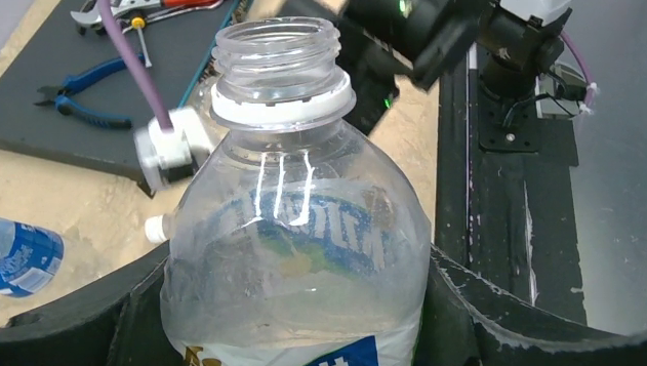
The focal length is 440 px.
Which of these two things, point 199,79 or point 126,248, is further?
point 199,79

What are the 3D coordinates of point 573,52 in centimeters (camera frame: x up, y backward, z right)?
(17.5, -57.7, 33.6)

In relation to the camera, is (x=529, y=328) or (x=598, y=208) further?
(x=598, y=208)

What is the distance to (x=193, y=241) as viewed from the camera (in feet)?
0.31

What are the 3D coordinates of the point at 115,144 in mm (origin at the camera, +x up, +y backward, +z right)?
(49, -547, -258)

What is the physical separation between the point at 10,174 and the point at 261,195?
654 millimetres

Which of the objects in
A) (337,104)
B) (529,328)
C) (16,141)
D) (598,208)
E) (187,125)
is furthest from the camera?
(16,141)

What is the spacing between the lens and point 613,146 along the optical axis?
0.52 meters

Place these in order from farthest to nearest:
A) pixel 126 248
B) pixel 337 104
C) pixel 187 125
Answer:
pixel 126 248 > pixel 187 125 > pixel 337 104

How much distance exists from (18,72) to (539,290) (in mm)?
726

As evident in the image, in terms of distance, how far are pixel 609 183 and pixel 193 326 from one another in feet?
1.76

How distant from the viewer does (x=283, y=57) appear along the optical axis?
84 mm

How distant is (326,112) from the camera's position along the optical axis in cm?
8.8

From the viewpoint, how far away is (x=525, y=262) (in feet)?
1.53

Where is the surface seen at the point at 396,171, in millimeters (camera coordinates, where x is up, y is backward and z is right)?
(3, -105, 17)

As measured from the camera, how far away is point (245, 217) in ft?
0.29

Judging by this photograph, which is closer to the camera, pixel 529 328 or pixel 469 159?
pixel 529 328

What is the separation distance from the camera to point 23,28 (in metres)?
0.73

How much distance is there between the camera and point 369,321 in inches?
3.59

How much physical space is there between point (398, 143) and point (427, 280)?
0.46 metres

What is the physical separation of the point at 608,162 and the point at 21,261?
60.9 cm

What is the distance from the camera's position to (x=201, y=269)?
0.09 metres

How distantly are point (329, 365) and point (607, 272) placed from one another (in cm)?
46.8
